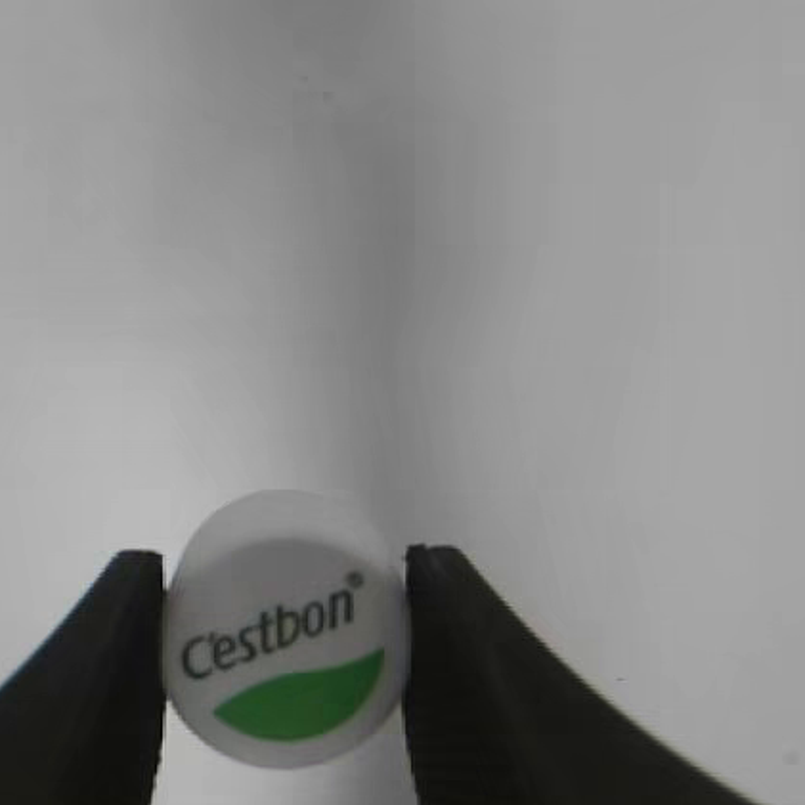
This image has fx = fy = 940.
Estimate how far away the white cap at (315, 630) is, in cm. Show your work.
Real size ≈ 2.8 cm
Endpoints: (163, 630), (408, 630)
Apparent size = 408 − 163 = 245 px
Depth = focal length × real size ÷ apparent size = 940 × 2.8 ÷ 245 = 10.7 cm
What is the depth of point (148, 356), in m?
0.281
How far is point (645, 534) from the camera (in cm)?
30.4
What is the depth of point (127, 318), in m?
0.278
